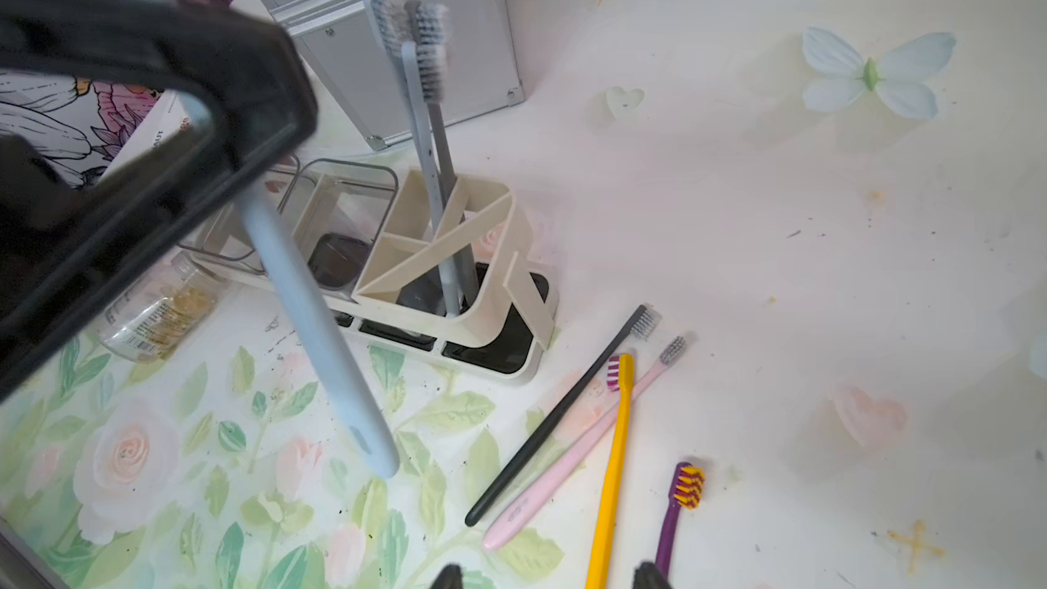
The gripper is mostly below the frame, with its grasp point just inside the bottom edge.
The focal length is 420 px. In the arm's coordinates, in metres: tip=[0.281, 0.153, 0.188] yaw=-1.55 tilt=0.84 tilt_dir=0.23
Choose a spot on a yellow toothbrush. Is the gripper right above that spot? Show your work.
Yellow toothbrush: pixel (604, 528)
Where the gripper would land: (613, 536)
Gap right in the image ≈ -0.005 m
Gap up in the image ≈ 0.004 m
Image right, in the arm's axes = (cos(yaw), sin(yaw)) = (cos(-1.55), sin(-1.55)) = (0.021, -1.000)
Image up, in the arm's axes = (-sin(yaw), cos(yaw)) = (1.000, 0.021)
Move = gap right · image right + gap up · image up = -0.005 · (0.021, -1.000) + 0.004 · (1.000, 0.021) = (0.004, 0.005) m
Target = tip + move = (0.281, 0.153) + (0.004, 0.005) = (0.285, 0.158) m
Distance to move = √(0.004² + 0.005²) = 0.006 m
Lined up (within 0.02 m)? 0.006 < 0.02, so yes
